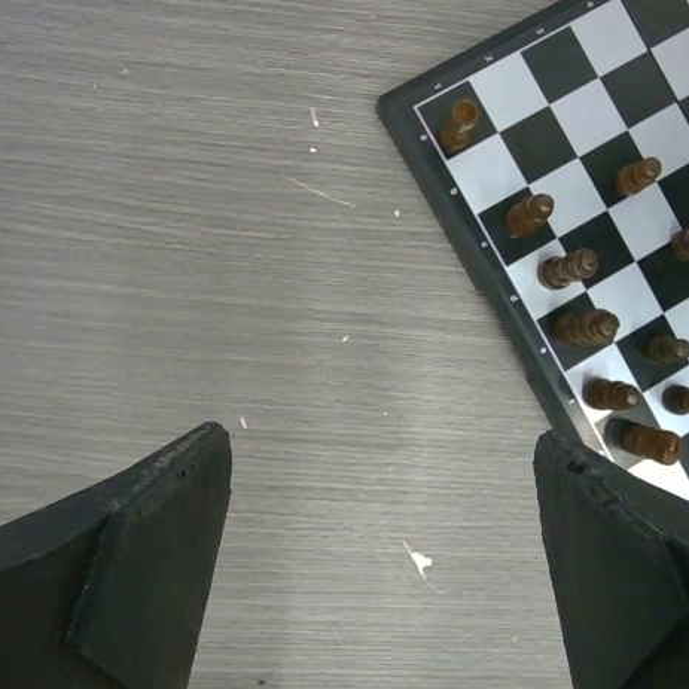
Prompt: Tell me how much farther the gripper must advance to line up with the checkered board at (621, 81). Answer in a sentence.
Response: The remaining forward travel before the fingers are even with the checkered board is 25.0 centimetres.

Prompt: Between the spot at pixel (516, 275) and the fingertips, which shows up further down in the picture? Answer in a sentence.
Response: In the picture, the fingertips appear further down.

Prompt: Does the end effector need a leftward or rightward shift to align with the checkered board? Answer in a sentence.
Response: The lateral correction needed for the checkered board is to the right.

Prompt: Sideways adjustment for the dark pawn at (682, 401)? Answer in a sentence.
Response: Laterally, the dark pawn at (682, 401) lies away from the gripper tips by 15.3 centimetres right.

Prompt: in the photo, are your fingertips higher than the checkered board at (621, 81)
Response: No.

